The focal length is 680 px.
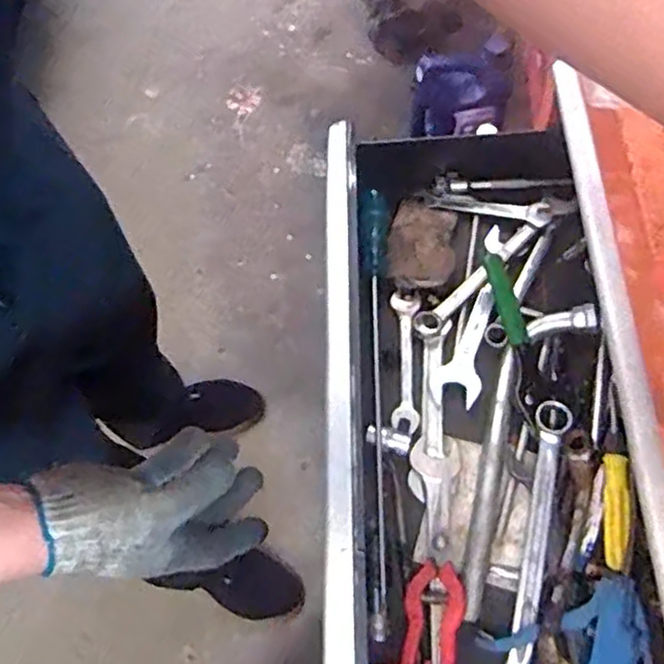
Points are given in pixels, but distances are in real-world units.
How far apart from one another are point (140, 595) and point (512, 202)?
3.471ft

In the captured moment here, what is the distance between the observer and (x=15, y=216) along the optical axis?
1.928 feet

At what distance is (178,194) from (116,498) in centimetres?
140.0

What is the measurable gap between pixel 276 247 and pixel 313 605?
2.625ft

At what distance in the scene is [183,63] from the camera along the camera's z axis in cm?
198.9

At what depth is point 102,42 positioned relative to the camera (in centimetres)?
207.2

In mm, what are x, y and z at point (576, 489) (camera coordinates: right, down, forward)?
(205, 131, 575)

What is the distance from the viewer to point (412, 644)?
1.789 ft

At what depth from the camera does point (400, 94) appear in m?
1.846

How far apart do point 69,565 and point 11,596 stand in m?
1.044

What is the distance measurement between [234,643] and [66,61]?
1.694 m

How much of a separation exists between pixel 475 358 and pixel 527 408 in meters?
0.068

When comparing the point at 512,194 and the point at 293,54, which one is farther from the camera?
the point at 293,54

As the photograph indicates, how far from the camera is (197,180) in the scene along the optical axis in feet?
5.824

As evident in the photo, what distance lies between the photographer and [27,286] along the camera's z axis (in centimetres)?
60.6

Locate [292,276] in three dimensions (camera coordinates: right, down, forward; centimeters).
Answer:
(-9.4, -13.4, 160.5)

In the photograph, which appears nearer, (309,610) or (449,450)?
(449,450)

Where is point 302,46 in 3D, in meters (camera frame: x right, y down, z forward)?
(-0.088, -0.864, 1.993)

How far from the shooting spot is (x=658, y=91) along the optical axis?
27.2 centimetres

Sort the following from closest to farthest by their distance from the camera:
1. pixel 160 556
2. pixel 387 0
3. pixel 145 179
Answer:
1. pixel 160 556
2. pixel 145 179
3. pixel 387 0

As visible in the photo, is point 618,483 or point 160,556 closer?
point 160,556

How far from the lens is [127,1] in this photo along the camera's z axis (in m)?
2.159

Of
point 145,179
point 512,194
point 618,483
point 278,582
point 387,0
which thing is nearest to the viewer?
point 618,483
